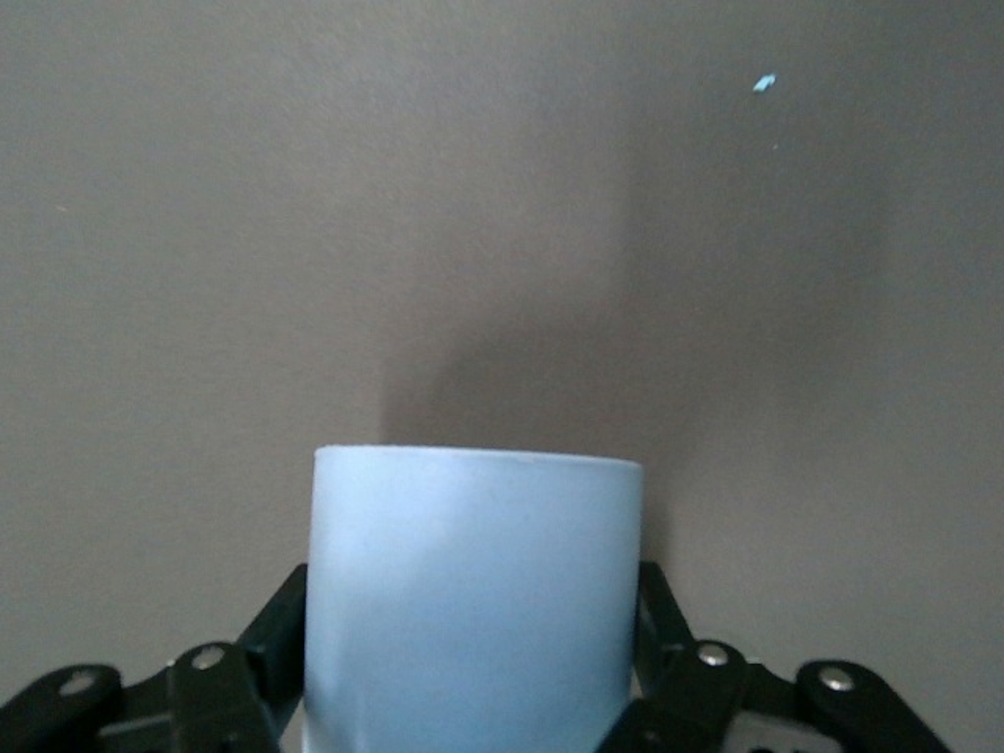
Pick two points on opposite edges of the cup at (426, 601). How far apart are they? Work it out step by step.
Actual size ≈ 6.4 cm
Opposite edges: (309, 597), (633, 610)
Size in pixels = sqrt((633 - 309)^2 + (610 - 597)^2) = 324 px
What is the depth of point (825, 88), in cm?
19.2
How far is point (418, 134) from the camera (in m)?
0.197
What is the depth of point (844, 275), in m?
0.193
